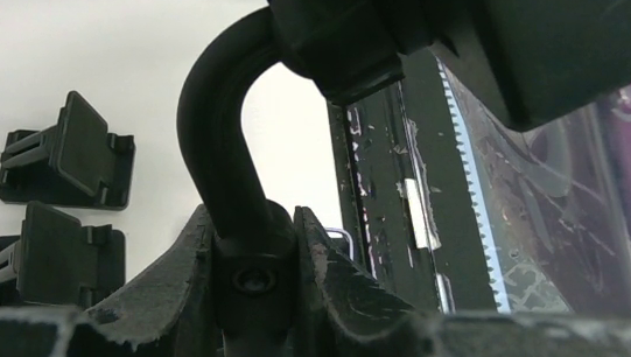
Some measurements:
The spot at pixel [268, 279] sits 9 cm from the camera.
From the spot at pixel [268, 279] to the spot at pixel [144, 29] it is 48 cm.
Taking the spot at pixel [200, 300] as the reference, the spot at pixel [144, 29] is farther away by 43 cm.
